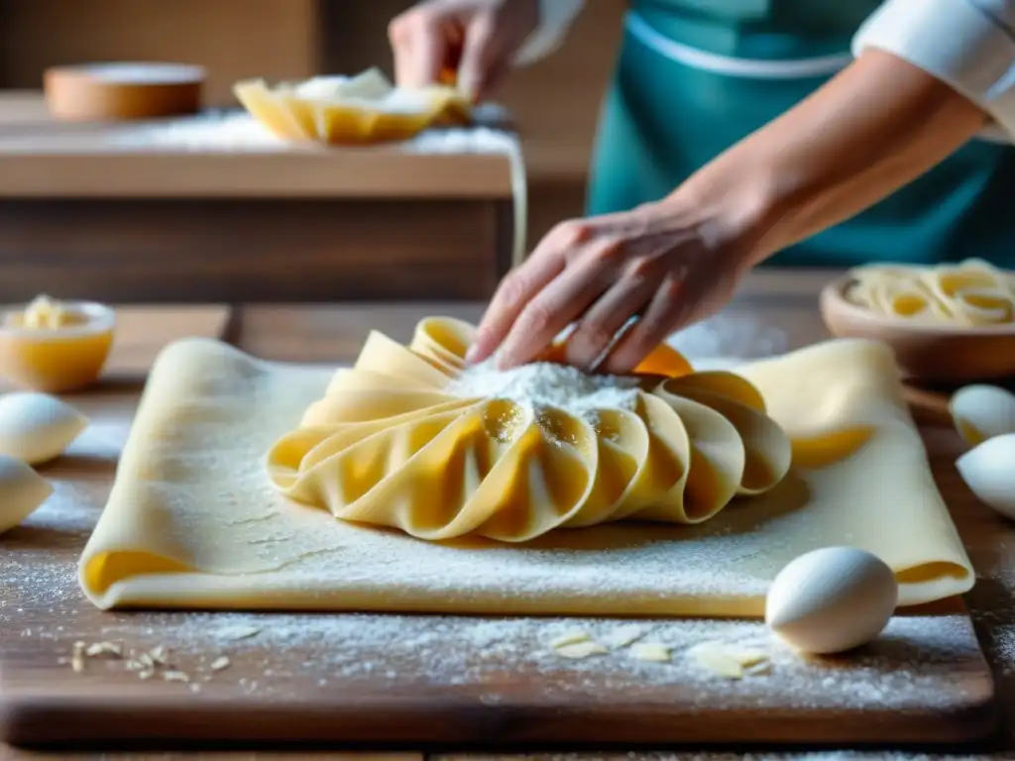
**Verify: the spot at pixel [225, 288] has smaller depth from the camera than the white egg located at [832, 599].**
No.

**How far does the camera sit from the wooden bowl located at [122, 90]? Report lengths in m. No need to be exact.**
Its depth is about 1.74 metres.

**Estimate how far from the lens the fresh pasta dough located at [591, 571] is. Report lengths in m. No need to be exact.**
Depth: 0.87 metres.

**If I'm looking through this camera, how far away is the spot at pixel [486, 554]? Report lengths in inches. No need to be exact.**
Approximately 35 inches.

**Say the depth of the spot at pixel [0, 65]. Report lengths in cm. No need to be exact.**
About 244 centimetres from the camera.

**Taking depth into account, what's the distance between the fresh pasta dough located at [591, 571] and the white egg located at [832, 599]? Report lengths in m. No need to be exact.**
approx 0.11 metres

